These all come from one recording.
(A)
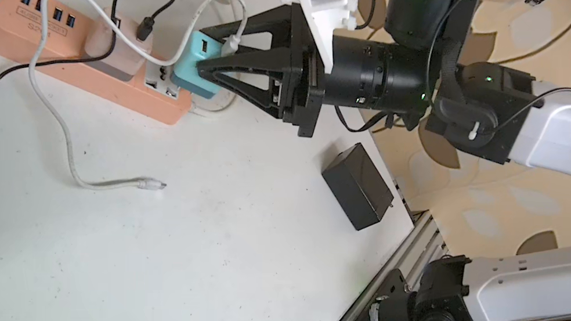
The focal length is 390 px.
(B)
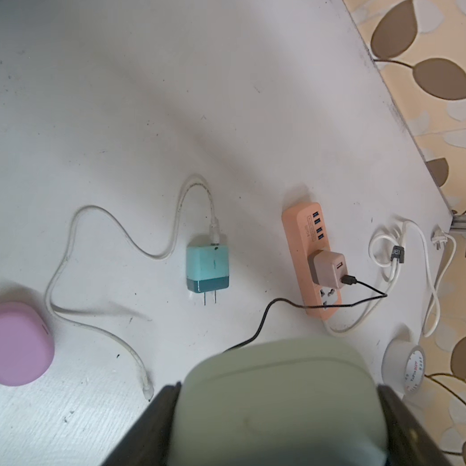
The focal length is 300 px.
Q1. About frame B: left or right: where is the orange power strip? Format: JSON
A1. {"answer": "right"}

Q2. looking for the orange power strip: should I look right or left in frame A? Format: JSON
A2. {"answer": "left"}

